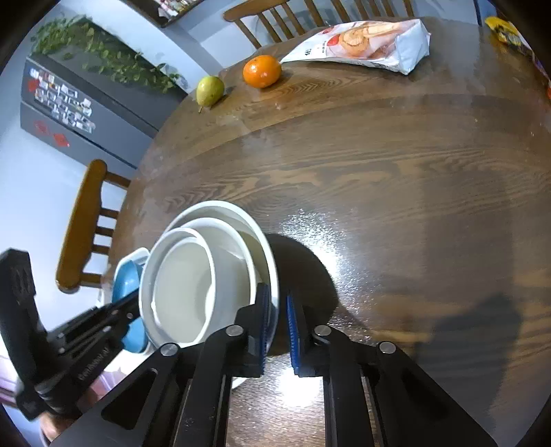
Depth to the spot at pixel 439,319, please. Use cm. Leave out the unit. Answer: 10.1
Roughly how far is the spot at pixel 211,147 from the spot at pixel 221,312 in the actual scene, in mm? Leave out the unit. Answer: 267
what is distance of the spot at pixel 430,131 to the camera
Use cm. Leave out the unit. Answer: 13.7
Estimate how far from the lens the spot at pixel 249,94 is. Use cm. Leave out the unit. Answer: 30.2
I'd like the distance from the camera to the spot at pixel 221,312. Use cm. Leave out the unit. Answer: 10.6
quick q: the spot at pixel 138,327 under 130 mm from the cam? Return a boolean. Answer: false
